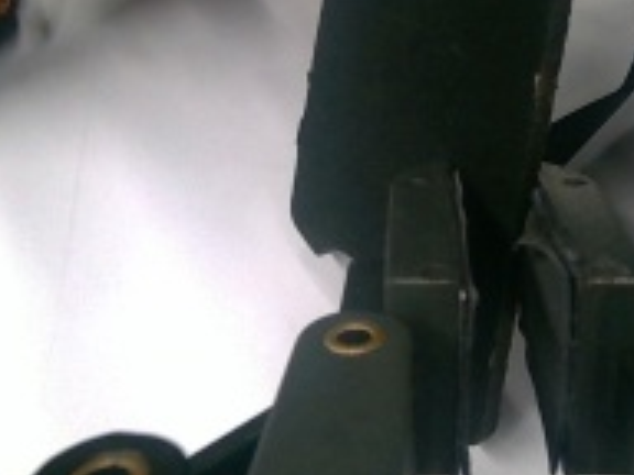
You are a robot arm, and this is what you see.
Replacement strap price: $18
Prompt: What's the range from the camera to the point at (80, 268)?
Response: Roughly 20.0 cm from the viewpoint.

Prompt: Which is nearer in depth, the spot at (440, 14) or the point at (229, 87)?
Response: The spot at (440, 14) is nearer the lens.

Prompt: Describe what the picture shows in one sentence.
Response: A blurry close-up shows dark gripper-like parts, some with brass-coloured eyelets, near a large dark panel over a pale, brightly lit surface.

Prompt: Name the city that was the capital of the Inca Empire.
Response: The capital of the Inca Empire was Cusco.

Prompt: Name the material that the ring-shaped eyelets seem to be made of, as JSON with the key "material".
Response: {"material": "brass-coloured metal"}

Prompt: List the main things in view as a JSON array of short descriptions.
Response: ["dark rounded pieces with brass-coloured eyelets", "dark block-like parts", "large dark upright panel", "dark strap or bar at the right", "pale surface"]

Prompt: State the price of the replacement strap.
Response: $18

